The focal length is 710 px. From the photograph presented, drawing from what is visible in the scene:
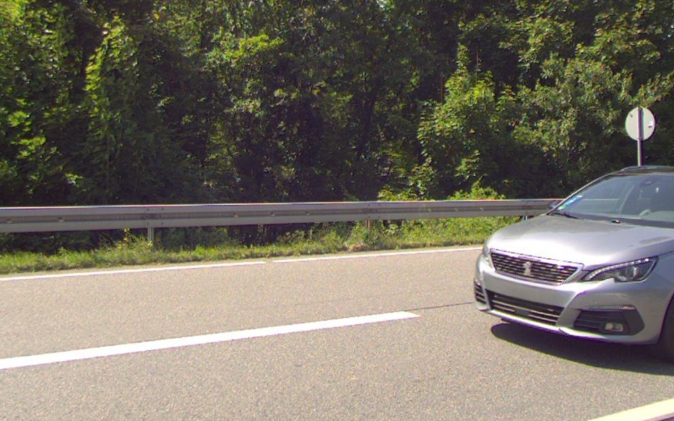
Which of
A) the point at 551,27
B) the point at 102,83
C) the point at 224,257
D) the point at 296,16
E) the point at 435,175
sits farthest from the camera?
the point at 296,16

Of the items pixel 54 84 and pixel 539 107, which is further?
pixel 539 107

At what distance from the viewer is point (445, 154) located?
70.9 feet

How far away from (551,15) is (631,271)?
19.4 meters

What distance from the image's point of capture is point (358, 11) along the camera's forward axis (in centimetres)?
2574

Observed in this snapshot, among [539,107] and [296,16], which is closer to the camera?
[539,107]

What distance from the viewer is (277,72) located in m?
26.3

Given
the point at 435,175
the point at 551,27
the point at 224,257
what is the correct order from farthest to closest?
the point at 551,27 → the point at 435,175 → the point at 224,257

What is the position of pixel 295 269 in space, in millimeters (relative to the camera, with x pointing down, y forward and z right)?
(723, 9215, -547)

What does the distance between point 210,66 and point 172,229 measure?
17.9m

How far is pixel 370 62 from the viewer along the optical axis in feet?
94.1

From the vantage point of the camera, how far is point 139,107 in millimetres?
15634

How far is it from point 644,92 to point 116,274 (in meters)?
17.5

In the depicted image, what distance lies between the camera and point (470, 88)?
19.8m

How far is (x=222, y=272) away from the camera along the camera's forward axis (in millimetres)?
8775

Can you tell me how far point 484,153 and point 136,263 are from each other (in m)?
14.1

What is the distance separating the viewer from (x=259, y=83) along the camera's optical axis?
25287 millimetres

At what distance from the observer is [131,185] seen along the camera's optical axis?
46.8 feet

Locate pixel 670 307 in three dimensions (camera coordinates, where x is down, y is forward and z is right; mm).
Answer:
(813, 6624, 2914)

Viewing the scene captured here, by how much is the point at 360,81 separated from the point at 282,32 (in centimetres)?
552

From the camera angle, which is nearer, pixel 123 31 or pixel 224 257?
pixel 224 257

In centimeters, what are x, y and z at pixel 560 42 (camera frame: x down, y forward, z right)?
(-518, 2301, 705)

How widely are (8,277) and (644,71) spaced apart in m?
22.5
